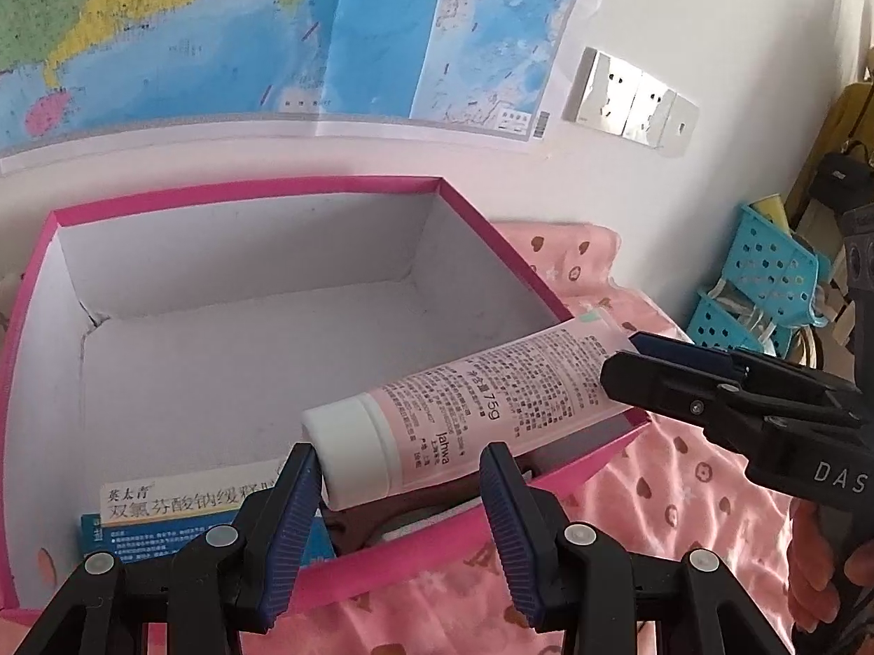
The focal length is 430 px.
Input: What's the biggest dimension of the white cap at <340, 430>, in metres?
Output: about 0.030 m
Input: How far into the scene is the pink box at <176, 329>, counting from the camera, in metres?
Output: about 0.292 m
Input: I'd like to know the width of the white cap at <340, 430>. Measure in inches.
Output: about 0.7 in
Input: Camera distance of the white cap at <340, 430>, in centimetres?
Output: about 11.7 cm
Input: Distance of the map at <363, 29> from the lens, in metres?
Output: about 0.243 m
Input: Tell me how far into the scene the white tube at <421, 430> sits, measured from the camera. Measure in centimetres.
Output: about 12.2 cm
